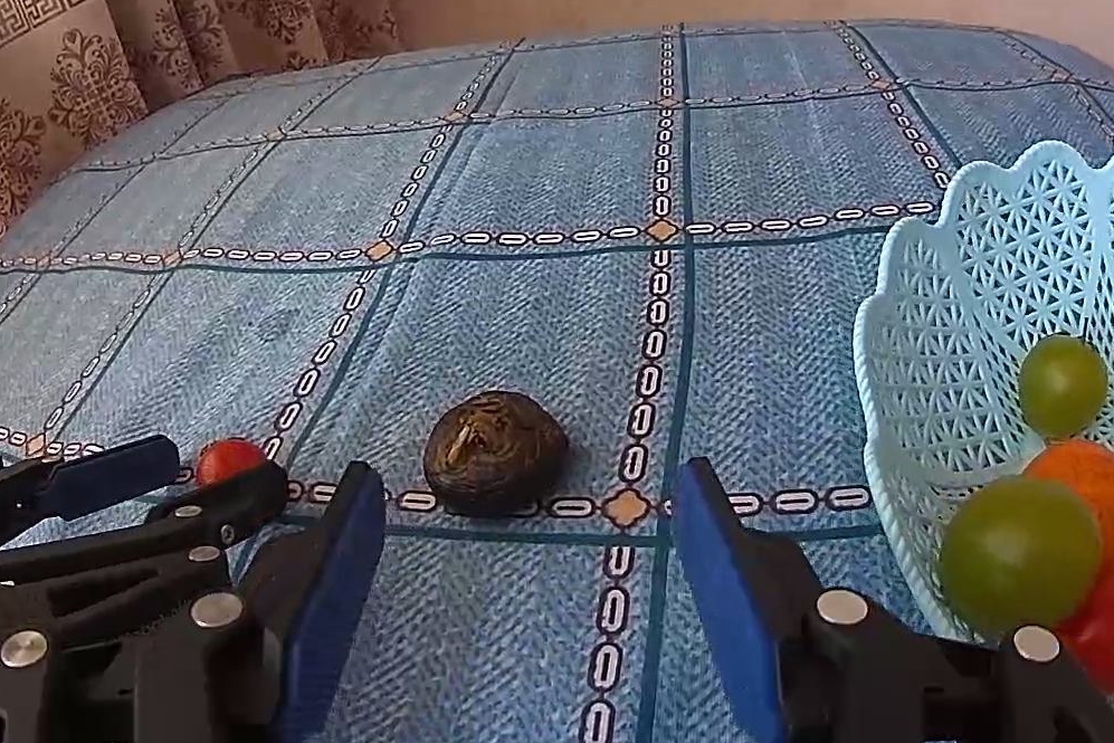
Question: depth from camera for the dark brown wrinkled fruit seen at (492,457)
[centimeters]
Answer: 18.6 cm

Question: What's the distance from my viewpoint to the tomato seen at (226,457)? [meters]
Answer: 0.202 m

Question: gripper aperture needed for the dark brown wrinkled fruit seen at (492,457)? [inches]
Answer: 1.6 in

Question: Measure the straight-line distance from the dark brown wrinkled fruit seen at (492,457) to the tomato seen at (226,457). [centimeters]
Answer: 8.9 cm

